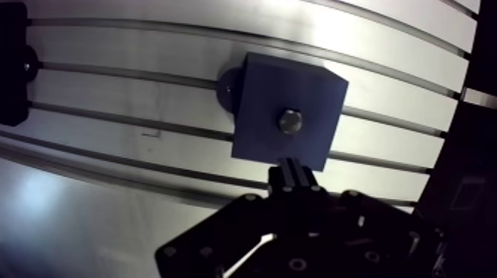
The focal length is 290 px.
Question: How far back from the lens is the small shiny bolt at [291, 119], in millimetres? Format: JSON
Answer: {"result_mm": 200}

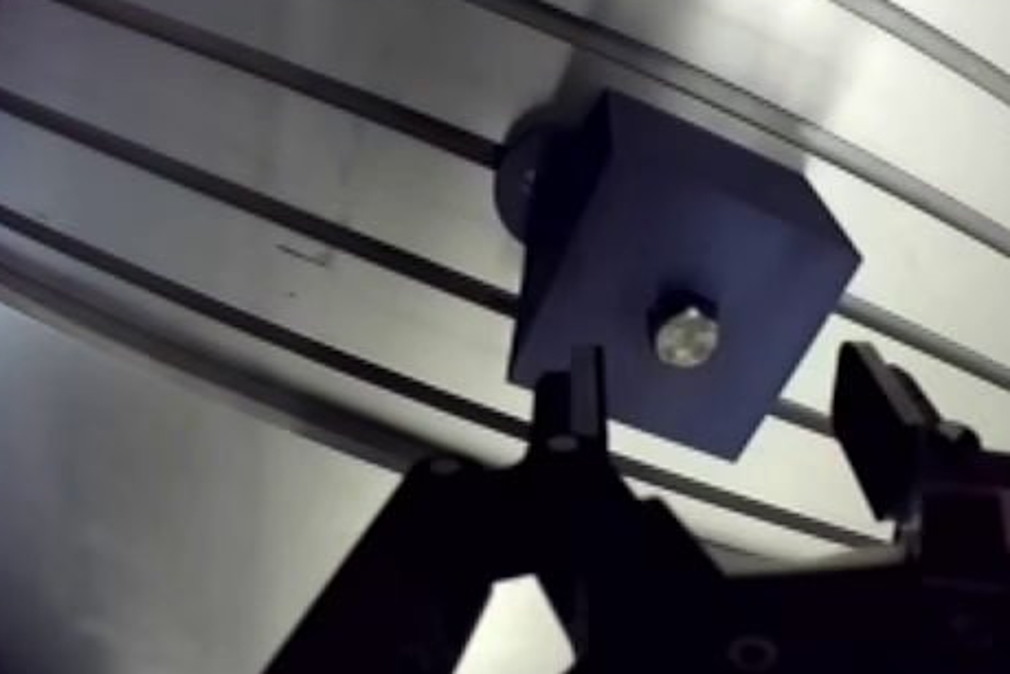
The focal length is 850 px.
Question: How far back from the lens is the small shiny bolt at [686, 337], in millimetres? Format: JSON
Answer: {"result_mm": 221}

